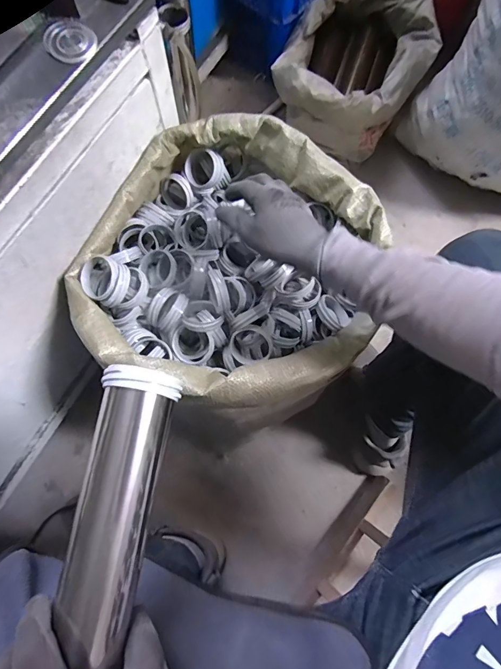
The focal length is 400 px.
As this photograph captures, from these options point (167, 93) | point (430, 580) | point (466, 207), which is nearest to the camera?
point (430, 580)

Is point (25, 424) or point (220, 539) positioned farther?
point (220, 539)

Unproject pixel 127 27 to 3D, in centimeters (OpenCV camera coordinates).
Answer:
(-14.0, -34.8, 45.3)

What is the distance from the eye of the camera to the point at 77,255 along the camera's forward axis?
21.72 inches

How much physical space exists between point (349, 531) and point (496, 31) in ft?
3.115

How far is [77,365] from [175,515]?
339 millimetres

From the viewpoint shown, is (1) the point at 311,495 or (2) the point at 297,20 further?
(2) the point at 297,20

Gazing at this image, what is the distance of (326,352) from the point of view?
539 millimetres

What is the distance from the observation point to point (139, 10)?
0.456m

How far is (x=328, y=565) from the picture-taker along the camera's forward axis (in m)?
0.754

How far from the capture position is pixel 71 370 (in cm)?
73.6

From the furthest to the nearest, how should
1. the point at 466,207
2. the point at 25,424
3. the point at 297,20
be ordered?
the point at 466,207 → the point at 297,20 → the point at 25,424

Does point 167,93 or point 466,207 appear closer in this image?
point 167,93

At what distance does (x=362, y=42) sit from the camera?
100.4 cm

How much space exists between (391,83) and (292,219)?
0.642 m

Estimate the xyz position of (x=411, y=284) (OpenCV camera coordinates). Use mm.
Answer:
(151, -46, 373)

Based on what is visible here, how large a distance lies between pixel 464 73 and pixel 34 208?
84.9 cm

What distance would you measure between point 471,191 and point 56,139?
0.967 m

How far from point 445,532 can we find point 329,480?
41.6cm

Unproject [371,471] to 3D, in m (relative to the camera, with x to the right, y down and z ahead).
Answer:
(0.242, 0.272, 0.791)

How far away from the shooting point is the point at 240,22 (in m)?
0.990

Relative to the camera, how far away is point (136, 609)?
0.283 meters

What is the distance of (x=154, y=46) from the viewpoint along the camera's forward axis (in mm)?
499
